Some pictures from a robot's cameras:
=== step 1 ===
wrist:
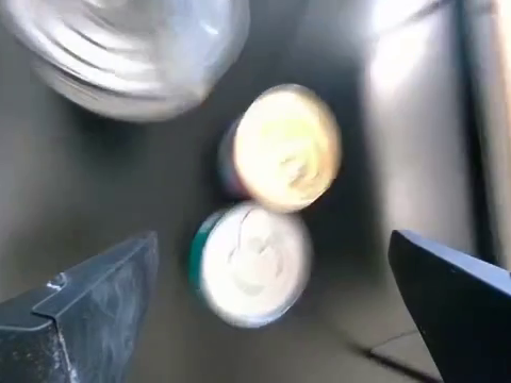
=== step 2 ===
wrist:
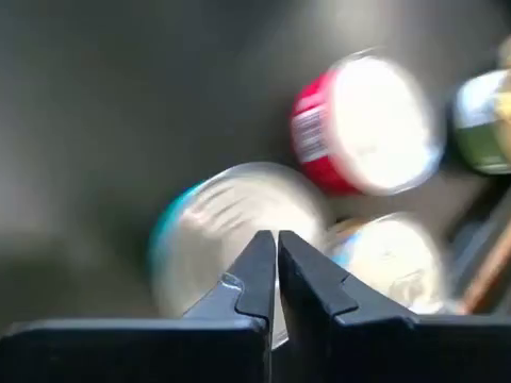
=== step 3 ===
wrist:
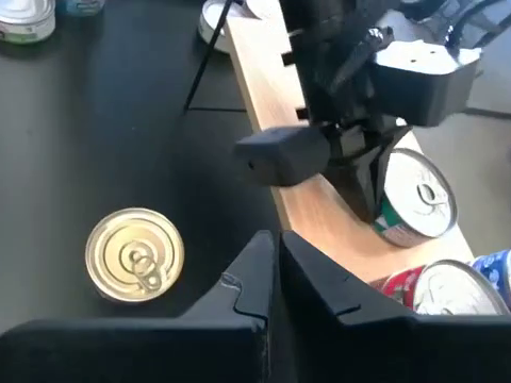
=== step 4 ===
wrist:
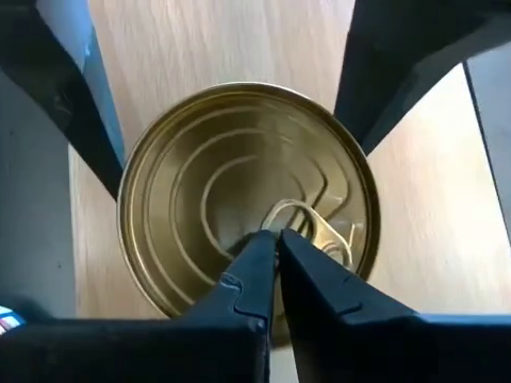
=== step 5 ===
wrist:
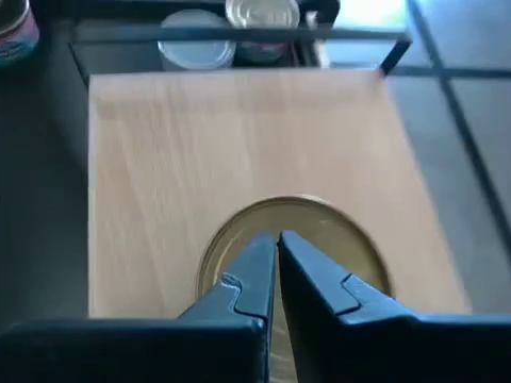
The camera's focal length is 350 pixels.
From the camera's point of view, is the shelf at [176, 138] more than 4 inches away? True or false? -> true
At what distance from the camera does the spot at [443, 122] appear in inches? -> around 61.0 inches
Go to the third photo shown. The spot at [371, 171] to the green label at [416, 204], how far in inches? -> around 2.0 inches
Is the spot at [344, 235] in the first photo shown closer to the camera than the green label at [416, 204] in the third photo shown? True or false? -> false
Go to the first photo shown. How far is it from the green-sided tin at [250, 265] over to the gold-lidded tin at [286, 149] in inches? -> around 3.5 inches
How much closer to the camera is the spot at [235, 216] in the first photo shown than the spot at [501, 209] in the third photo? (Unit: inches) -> 78.5 inches
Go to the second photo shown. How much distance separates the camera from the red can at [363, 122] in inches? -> around 8.4 inches
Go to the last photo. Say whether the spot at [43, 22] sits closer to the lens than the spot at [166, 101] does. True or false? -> false
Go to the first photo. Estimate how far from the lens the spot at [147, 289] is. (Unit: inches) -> around 3.8 inches
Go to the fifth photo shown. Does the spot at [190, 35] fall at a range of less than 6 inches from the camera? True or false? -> false
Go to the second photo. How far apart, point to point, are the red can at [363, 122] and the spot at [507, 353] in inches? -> around 7.5 inches
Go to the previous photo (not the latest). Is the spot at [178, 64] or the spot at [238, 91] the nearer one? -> the spot at [238, 91]
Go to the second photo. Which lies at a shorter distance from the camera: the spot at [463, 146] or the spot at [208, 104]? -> the spot at [208, 104]
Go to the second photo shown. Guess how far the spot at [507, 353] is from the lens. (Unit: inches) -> around 1.4 inches
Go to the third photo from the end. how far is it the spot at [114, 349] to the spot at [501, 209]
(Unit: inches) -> around 107.6 inches
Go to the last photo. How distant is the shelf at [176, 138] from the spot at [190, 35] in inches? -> around 8.6 inches
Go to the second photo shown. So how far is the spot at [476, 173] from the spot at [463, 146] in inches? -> around 1.3 inches
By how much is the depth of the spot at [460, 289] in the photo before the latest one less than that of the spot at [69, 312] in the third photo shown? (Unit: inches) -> 6.3 inches
